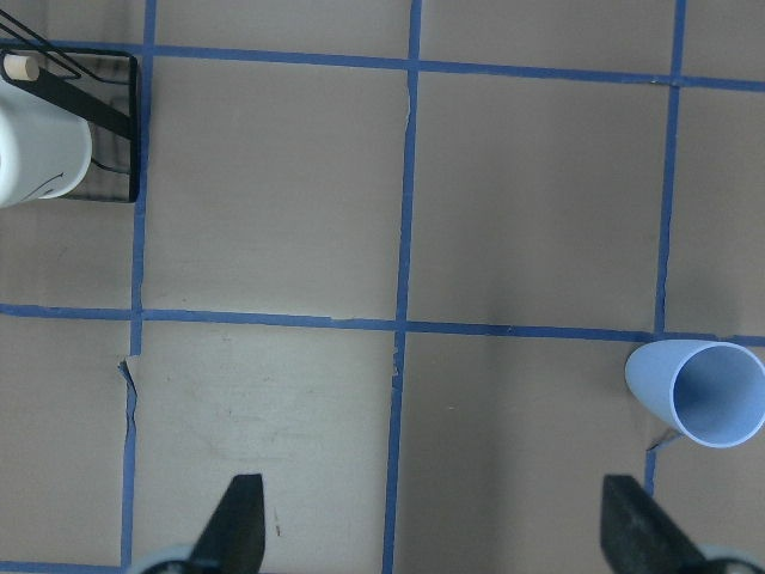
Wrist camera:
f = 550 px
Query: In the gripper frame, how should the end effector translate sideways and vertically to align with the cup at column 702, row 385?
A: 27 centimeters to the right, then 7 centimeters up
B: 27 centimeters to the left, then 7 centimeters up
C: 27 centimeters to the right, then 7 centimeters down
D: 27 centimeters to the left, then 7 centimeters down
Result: C: 27 centimeters to the right, then 7 centimeters down
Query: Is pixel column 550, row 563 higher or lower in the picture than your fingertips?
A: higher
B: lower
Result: B: lower
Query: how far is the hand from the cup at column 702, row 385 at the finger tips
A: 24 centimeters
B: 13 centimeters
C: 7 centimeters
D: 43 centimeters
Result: D: 43 centimeters
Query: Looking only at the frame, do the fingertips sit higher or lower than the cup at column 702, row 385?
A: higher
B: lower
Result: B: lower
